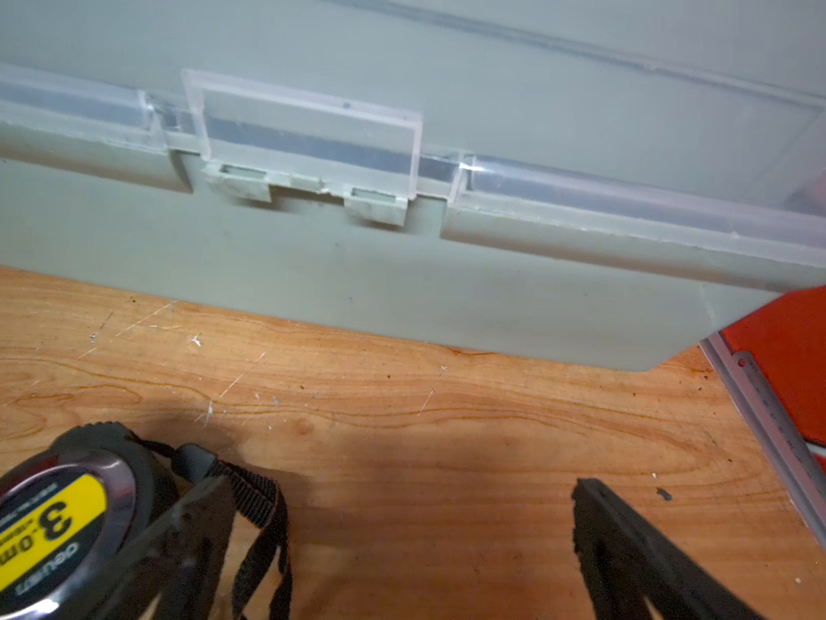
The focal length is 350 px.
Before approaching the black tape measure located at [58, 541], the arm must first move 0.11 m left and 0.02 m down.
